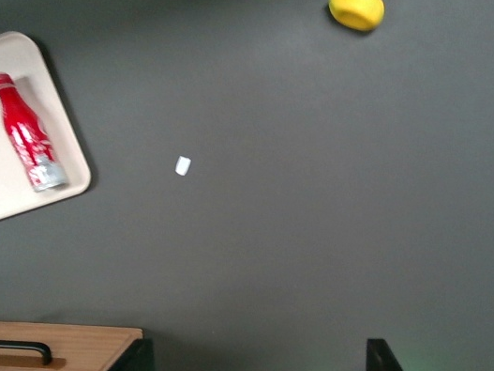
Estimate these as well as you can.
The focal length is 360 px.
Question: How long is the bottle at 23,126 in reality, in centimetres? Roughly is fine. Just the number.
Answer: 19

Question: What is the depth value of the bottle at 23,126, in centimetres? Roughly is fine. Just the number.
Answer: 58

